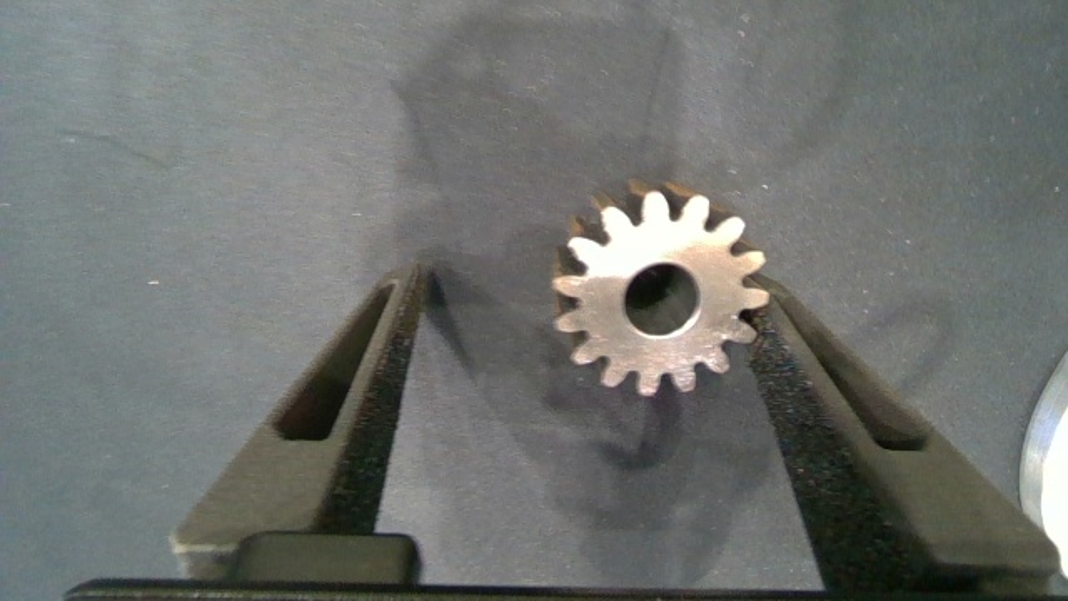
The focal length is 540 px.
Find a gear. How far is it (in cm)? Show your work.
Location: (654, 301)
Opposite edges: (560, 256), (747, 324)
Apparent size = √((747 − 560)² + (324 − 256)²) = 199 px
Actual size ≈ 4.2 cm
Depth = focal length × actual size / apparent size = 540 × 4.2 / 199 = 11.4 cm
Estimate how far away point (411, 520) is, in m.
0.156
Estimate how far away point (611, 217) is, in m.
0.105
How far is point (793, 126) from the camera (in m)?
0.120
